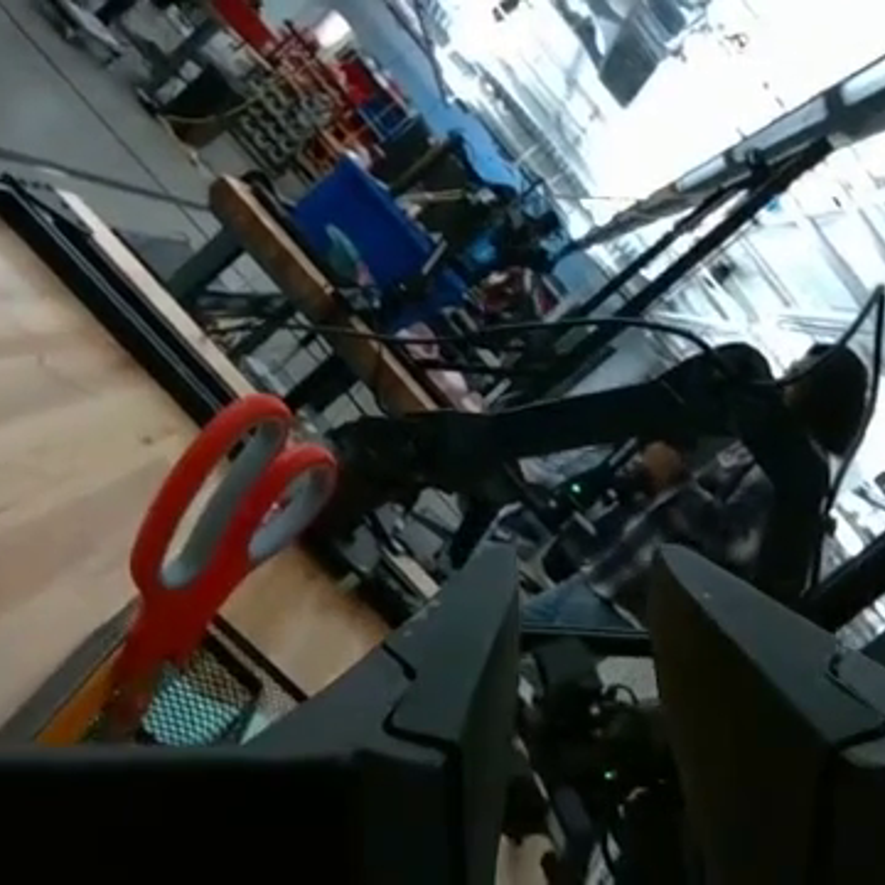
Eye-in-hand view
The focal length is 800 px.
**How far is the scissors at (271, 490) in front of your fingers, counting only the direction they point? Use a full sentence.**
To be level with the scissors at (271, 490), the gripper must still advance 14.6 centimeters.

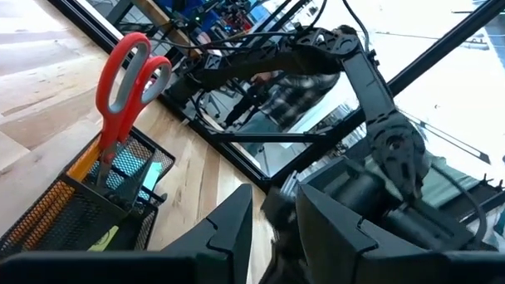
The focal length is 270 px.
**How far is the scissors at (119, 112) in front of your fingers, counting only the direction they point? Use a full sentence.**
To be level with the scissors at (119, 112), the gripper must still advance 12.4 centimeters.

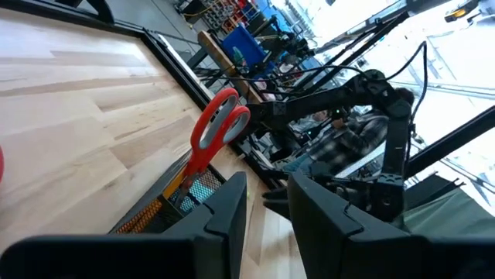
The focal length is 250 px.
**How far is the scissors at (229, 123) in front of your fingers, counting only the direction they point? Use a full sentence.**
To be level with the scissors at (229, 123), the gripper must still advance 15.7 centimeters.

